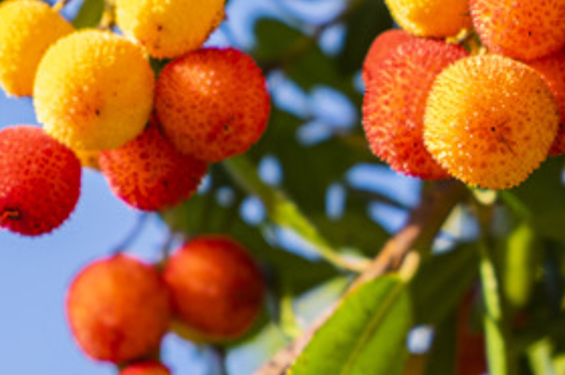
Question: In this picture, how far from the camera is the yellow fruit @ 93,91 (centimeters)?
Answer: about 38.0 cm

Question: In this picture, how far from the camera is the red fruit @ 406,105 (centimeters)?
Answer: about 37.7 cm

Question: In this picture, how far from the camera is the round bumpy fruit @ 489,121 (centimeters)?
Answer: about 35.9 cm

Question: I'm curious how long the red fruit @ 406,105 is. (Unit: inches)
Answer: about 0.8 in

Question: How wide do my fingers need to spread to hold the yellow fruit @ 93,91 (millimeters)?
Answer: about 20 mm

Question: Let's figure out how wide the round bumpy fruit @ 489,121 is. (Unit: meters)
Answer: about 0.021 m

